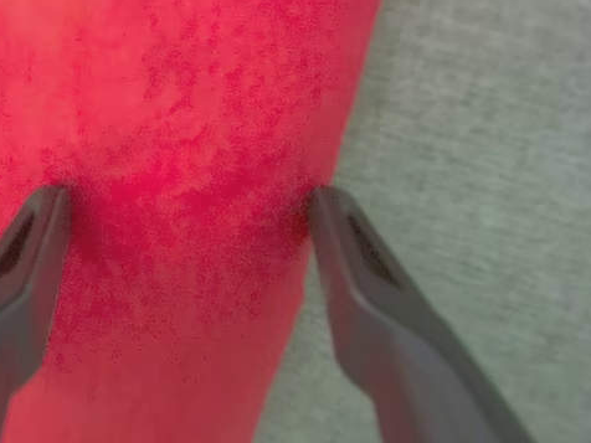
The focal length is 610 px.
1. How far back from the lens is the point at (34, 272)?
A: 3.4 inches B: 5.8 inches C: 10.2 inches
A
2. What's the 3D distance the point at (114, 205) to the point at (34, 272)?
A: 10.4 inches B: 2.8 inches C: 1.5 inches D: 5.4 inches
C
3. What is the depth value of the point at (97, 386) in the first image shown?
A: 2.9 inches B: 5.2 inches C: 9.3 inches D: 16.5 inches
B
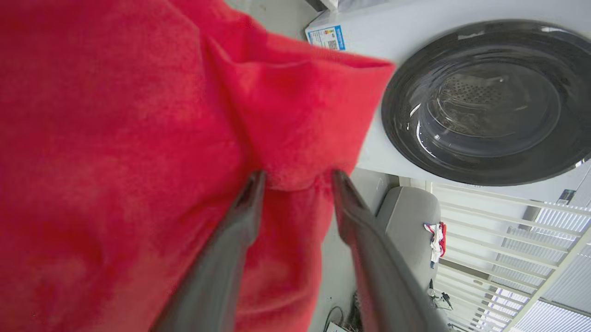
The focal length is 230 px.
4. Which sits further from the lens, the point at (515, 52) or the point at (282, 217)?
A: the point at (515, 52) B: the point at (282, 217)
A
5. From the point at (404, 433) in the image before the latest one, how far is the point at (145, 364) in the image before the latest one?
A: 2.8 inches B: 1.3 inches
A
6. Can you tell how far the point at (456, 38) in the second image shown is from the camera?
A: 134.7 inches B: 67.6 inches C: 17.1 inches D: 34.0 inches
C
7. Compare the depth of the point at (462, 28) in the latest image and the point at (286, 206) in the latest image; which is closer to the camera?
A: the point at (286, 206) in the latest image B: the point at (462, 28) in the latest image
A
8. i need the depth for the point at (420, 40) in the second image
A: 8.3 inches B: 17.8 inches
B
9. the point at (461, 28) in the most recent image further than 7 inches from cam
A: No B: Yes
B
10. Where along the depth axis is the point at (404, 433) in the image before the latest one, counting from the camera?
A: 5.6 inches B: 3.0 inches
B
